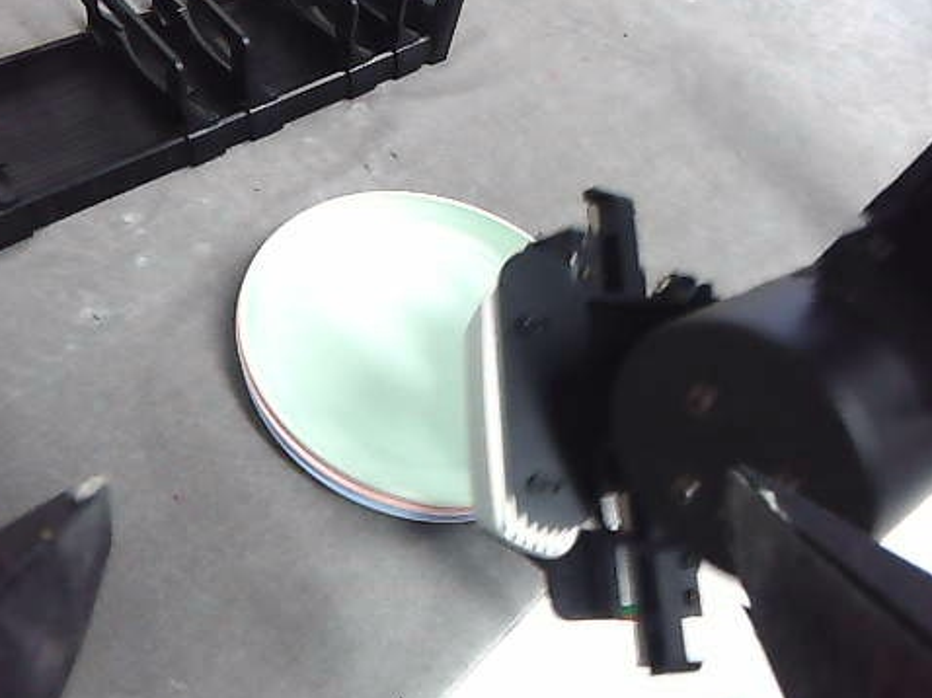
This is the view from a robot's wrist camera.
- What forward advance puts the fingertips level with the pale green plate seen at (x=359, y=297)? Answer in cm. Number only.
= 36.0
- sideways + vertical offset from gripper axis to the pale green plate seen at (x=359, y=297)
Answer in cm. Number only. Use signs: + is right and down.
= -3.5, 10.9
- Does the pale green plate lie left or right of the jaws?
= left
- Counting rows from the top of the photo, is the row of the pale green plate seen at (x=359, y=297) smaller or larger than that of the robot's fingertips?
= smaller
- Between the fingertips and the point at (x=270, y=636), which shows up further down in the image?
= the point at (x=270, y=636)
